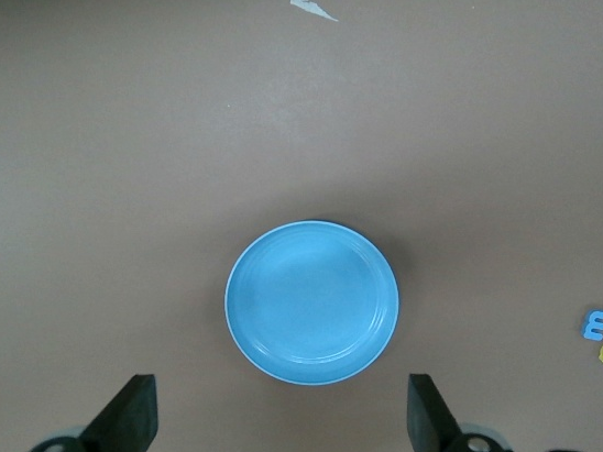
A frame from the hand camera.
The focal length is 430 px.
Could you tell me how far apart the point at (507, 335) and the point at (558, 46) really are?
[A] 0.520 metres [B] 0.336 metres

[B] 0.336 metres

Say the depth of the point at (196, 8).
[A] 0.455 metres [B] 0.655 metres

[A] 0.455 metres

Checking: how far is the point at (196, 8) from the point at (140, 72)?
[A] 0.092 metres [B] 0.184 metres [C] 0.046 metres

[A] 0.092 metres

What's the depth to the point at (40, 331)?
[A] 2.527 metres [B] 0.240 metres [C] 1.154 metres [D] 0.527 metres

[D] 0.527 metres

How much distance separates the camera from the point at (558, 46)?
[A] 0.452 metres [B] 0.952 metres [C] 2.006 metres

[A] 0.452 metres

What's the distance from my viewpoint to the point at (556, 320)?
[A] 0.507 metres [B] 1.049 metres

[A] 0.507 metres

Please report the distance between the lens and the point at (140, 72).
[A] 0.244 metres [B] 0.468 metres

[B] 0.468 metres

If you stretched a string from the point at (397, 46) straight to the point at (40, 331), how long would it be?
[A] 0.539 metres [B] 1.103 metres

[A] 0.539 metres

